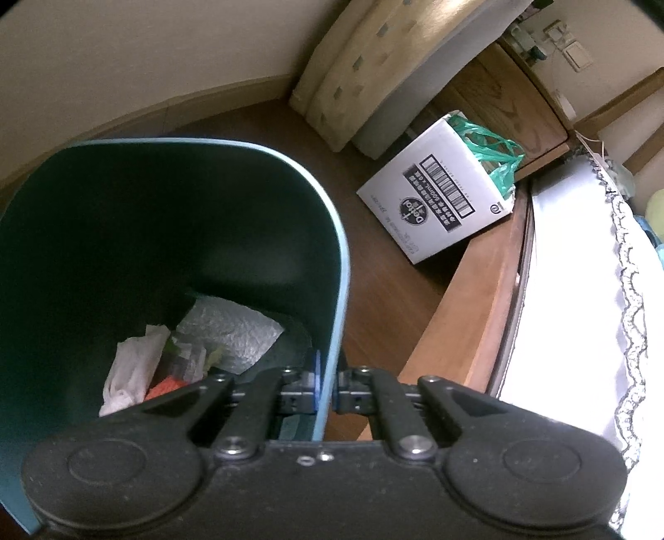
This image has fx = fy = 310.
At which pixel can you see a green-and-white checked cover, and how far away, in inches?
No green-and-white checked cover visible

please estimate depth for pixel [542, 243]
16.5 in

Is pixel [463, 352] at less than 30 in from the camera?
Yes

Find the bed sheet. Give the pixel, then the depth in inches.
[582, 332], 8.5 in

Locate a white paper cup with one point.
White paper cup not found

